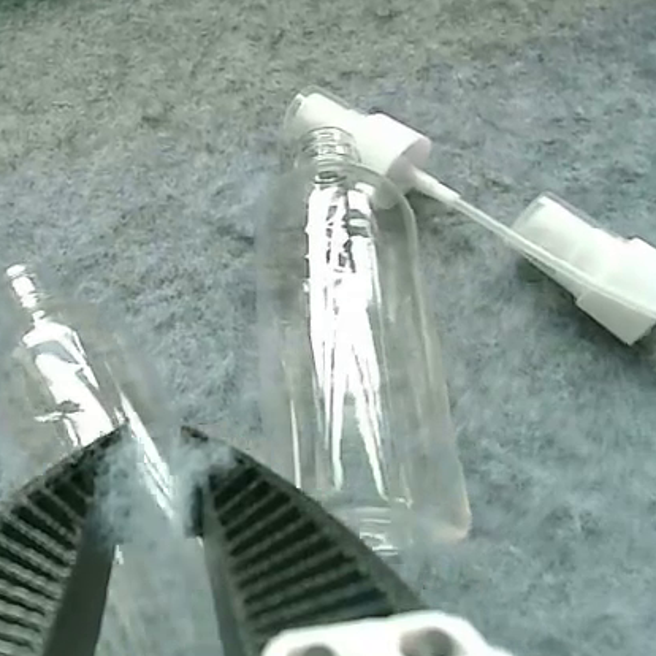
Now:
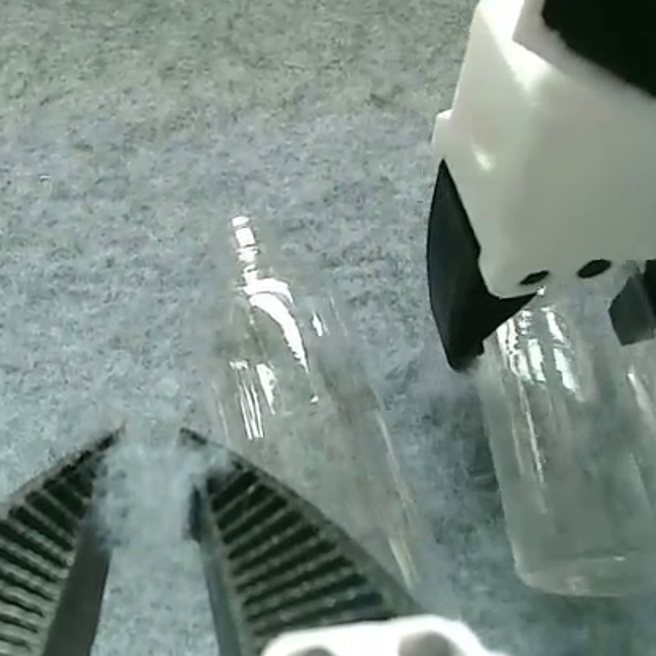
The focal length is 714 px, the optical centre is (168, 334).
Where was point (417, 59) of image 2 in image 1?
[186, 76]
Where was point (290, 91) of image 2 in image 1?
[68, 129]
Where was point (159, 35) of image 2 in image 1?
out of view
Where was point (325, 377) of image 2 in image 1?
[145, 410]
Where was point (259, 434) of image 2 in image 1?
hidden
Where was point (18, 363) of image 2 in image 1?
out of view
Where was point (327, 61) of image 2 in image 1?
[100, 94]
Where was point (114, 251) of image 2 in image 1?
out of view
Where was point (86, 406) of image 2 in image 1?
out of view
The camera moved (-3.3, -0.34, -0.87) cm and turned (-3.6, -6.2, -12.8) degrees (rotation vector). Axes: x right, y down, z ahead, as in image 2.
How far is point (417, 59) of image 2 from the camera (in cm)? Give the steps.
Match in image 1: (186, 76)
Lens distortion: small
Corrected for the turn = (186, 76) rotated by (3.6, 6.2, 12.8) degrees = (329, 40)
Parallax in x = 329 - 417 = -88 px
Pixels from centre = 329 - 168 = 161 px
Depth = (focal length · move right - pixels from centre · move ahead) / parallax = (714 · (-3.3) - 161 · (-0.87)) / (-88) = (-2356.2 - (-140.07)) / (-88) = -2216.13 / (-88) = 25.2 cm
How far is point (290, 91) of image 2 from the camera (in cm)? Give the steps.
Match in image 1: (68, 129)
Lens distortion: small
Corrected for the turn = (68, 129) rotated by (3.6, 6.2, 12.8) degrees = (198, 72)
Parallax in x = 198 - 290 = -92 px
Pixels from centre = 198 - 168 = 30 px
Depth = (focal length · move right - pixels from centre · move ahead) / parallax = (714 · (-3.3) - 30 · (-0.87)) / (-92) = (-2356.2 - (-26.1)) / (-92) = -2330.1 / (-92) = 25.3 cm
